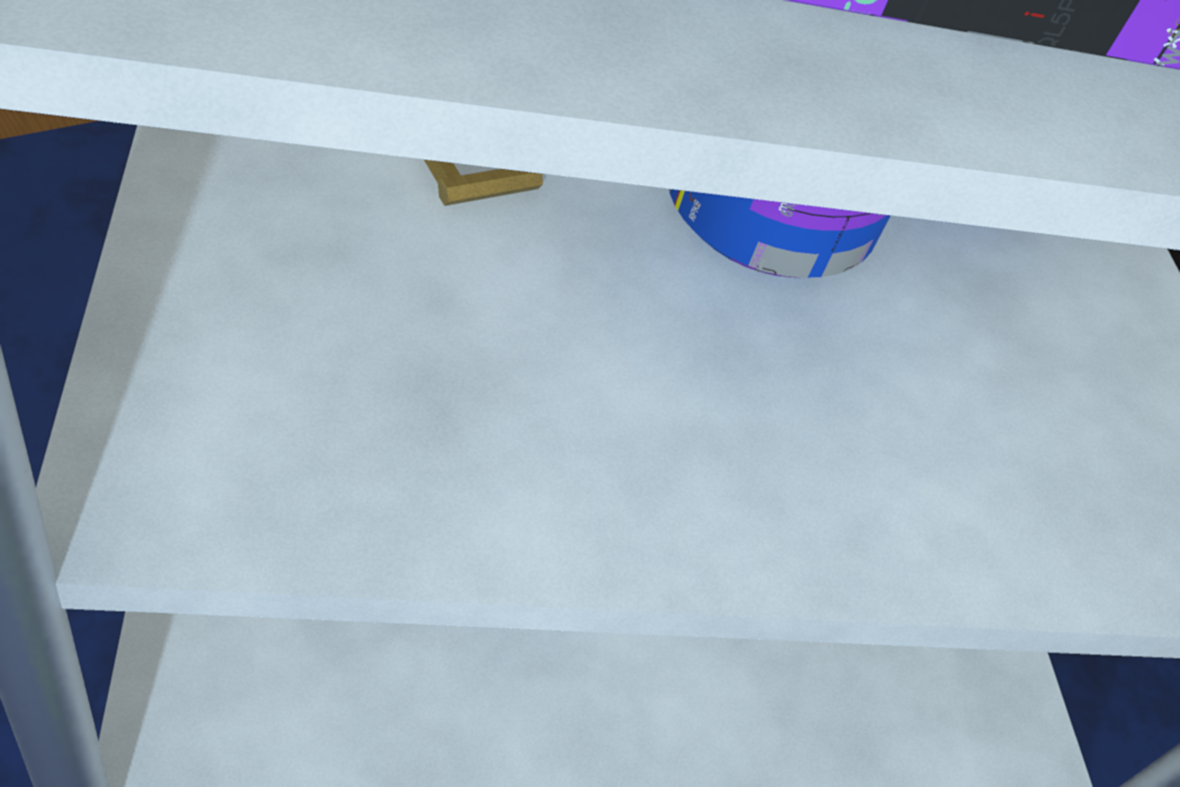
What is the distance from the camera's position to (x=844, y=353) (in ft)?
1.242

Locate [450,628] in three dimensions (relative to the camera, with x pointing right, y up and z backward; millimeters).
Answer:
(-53, -89, -454)

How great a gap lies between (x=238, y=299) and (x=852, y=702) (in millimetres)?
281

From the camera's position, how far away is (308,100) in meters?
0.178

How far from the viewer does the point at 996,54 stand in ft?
0.727

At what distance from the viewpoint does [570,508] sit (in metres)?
0.319

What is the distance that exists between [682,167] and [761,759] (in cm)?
31.1

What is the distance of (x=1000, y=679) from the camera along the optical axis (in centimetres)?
49.0

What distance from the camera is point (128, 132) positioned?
821 mm

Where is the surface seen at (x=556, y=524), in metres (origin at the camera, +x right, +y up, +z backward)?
(-0.009, -0.034, -0.315)

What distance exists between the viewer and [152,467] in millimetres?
301

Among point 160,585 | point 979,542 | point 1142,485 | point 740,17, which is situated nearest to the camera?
point 740,17

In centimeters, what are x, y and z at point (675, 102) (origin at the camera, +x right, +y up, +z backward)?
(1.4, 4.6, -19.1)

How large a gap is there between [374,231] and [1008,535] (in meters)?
0.209

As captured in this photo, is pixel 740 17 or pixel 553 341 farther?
pixel 553 341

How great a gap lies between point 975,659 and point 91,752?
1.106ft

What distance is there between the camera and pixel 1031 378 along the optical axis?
15.31 inches

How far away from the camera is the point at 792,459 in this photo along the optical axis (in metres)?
0.346

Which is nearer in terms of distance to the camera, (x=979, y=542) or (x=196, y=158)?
(x=979, y=542)

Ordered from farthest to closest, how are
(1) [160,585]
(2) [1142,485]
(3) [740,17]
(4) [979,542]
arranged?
1. (2) [1142,485]
2. (4) [979,542]
3. (1) [160,585]
4. (3) [740,17]

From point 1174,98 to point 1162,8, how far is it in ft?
0.054
